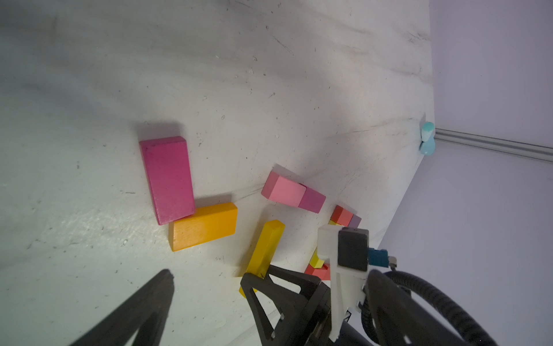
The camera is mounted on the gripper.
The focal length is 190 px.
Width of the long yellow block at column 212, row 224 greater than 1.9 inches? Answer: no
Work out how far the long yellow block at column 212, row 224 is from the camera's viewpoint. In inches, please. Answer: 7 inches
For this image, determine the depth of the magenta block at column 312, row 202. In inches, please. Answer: 11 inches
